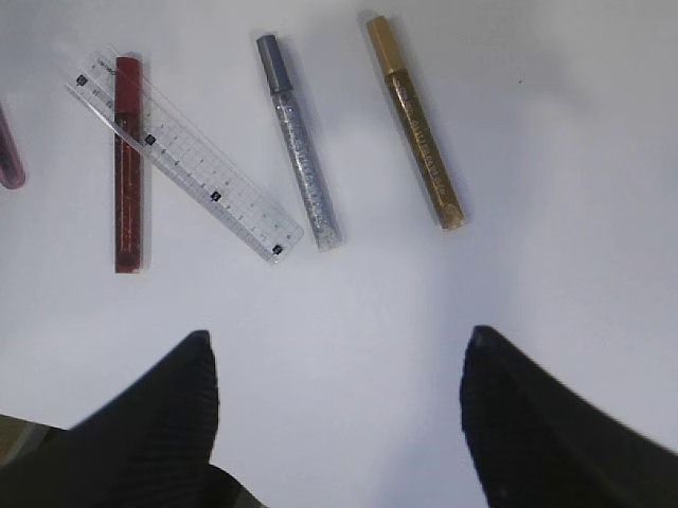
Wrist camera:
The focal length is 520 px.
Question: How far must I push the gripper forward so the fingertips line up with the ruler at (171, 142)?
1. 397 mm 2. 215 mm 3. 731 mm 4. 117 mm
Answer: 2

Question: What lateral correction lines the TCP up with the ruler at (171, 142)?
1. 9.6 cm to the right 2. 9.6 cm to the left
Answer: 2

